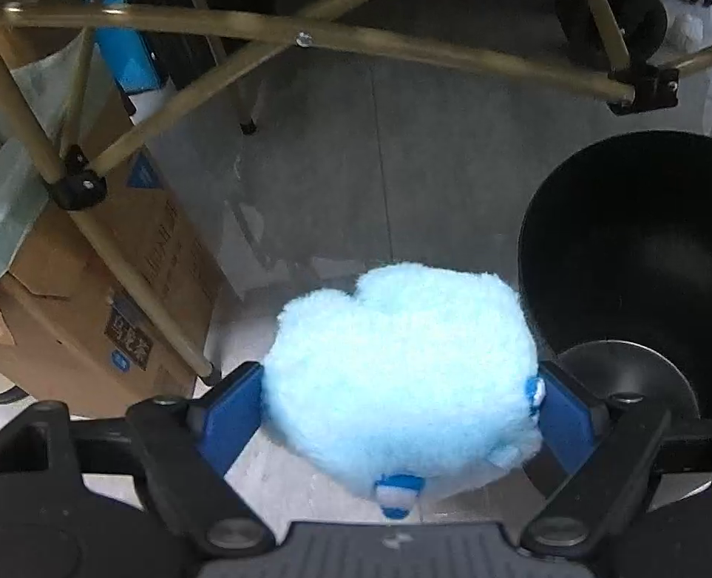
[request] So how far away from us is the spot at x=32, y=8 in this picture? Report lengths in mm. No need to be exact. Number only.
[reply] 231
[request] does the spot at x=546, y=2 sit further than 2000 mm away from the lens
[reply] no
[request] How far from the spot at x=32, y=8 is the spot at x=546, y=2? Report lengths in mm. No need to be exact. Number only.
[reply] 963
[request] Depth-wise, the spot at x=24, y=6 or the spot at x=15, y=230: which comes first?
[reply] spot at x=24, y=6
